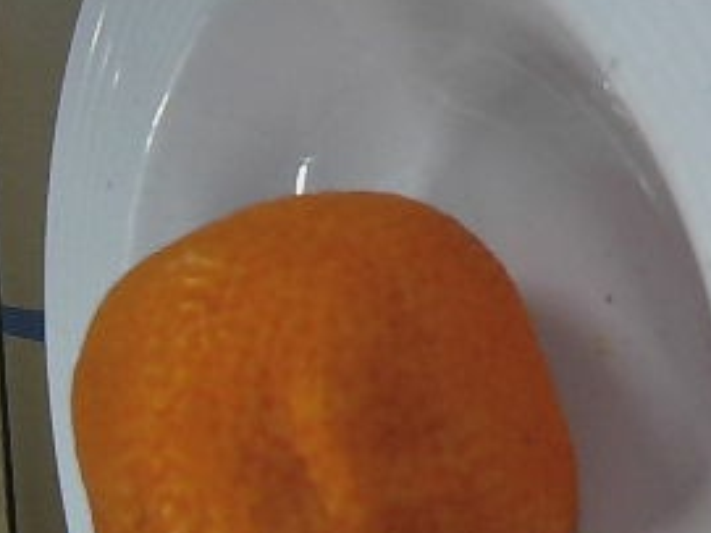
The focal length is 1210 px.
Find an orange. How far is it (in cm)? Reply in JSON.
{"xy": [324, 445], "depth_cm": 14.8}
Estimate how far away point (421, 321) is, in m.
0.156
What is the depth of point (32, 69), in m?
0.363
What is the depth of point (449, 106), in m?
0.197
